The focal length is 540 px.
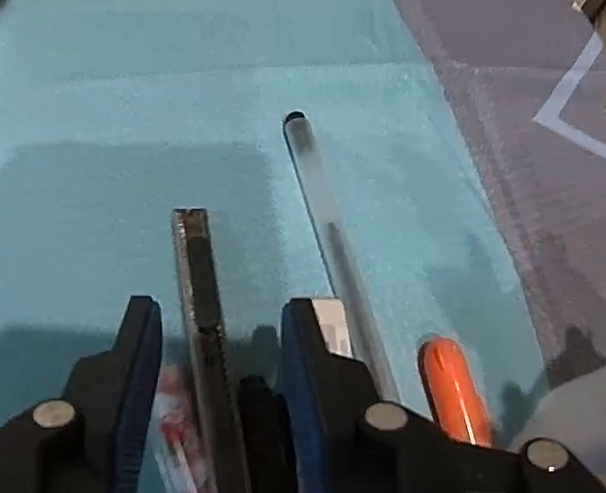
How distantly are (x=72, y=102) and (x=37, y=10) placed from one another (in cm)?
5.5

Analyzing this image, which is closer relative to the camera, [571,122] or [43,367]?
[43,367]

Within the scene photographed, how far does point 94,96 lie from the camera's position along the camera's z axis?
17.5cm

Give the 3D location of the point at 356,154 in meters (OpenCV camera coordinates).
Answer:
(0.020, -0.034, 0.195)

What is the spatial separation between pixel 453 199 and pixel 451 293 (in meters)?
0.038

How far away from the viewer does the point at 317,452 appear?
8.2 centimetres

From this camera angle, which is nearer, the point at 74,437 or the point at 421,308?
the point at 74,437

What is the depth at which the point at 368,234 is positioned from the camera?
0.182 m

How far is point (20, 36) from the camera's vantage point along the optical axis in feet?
0.580

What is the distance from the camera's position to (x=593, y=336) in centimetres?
19.1

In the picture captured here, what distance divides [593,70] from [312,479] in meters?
0.285

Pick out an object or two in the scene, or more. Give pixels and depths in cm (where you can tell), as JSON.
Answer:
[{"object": "red-patterned pen", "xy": [194, 448], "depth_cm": 13.2}, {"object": "orange marker", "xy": [456, 387], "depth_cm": 15.7}, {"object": "clear pen", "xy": [329, 221]}, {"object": "black marker", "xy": [272, 466], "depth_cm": 13.3}, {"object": "black utility knife", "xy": [207, 308], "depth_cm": 14.9}, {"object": "cloth", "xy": [141, 29], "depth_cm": 19.4}]

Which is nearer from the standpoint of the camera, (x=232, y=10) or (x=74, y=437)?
(x=74, y=437)

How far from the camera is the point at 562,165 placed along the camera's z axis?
0.739 ft

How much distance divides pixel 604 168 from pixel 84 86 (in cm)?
23.9

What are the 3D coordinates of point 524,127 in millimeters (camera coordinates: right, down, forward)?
(103, -52, 228)

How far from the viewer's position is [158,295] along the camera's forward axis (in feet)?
0.505

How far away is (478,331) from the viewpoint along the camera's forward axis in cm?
17.9
